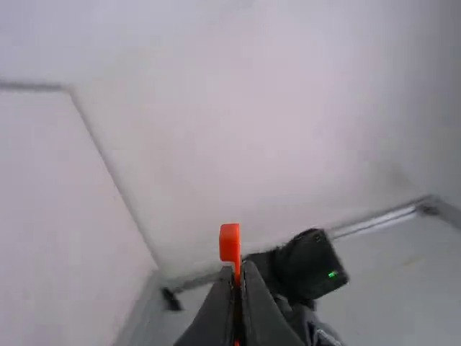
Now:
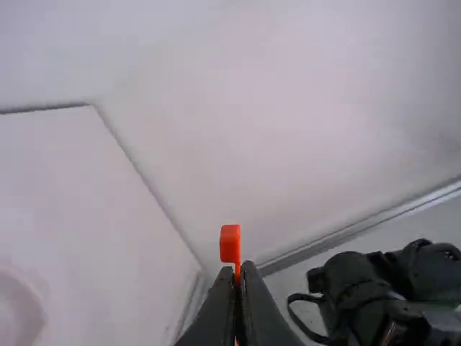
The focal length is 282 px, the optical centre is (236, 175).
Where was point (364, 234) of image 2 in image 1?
hidden
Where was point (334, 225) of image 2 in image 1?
[288, 239]
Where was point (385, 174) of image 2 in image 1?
[338, 195]
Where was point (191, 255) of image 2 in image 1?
[147, 255]
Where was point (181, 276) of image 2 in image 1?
[135, 275]
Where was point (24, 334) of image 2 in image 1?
out of view
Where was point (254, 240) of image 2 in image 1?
[212, 245]
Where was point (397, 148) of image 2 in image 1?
[351, 173]
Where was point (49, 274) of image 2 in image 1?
out of view
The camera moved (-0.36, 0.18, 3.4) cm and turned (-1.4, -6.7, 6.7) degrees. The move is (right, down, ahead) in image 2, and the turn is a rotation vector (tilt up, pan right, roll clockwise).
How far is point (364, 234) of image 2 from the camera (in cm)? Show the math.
Match in image 1: hidden, so can't triangulate
Estimated depth ≈ 93.5 cm
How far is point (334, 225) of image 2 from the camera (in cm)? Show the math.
Match in image 1: (288, 239)
Lens distortion: small
Without the rotation = (288, 239) rotated by (1.4, 6.7, -6.7) degrees = (330, 225)
Parallax in x = 330 - 334 = -4 px, too small to triangulate
Estimated depth ≈ 96.1 cm
